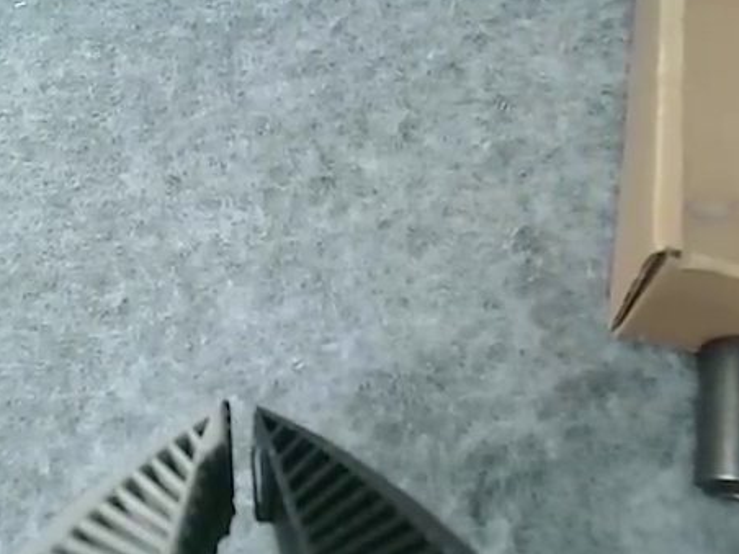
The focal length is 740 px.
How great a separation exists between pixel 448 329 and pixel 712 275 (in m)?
0.07

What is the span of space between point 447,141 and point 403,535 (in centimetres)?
15.8

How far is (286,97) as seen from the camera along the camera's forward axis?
0.25m

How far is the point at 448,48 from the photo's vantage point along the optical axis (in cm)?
25.2

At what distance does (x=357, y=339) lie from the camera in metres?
0.20

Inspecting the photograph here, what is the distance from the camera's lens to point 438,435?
0.18 meters

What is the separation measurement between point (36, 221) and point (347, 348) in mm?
113

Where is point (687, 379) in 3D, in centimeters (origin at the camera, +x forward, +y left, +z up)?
(18.7, -7.7, -2.5)

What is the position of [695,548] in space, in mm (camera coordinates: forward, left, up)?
(168, -72, -60)

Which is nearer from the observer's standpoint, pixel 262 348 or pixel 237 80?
pixel 262 348

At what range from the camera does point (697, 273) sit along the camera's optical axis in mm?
159

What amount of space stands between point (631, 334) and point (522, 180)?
2.22 inches

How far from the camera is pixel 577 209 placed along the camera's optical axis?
0.704 feet

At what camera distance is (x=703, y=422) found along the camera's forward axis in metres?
0.17

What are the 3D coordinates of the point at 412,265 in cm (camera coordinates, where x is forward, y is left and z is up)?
(21.1, -1.2, 0.3)

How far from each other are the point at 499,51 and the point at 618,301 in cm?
10.3

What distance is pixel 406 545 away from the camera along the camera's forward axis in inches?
3.64

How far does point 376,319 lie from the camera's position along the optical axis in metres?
0.20

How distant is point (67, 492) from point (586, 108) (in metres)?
0.19

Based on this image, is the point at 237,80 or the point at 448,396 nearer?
the point at 448,396
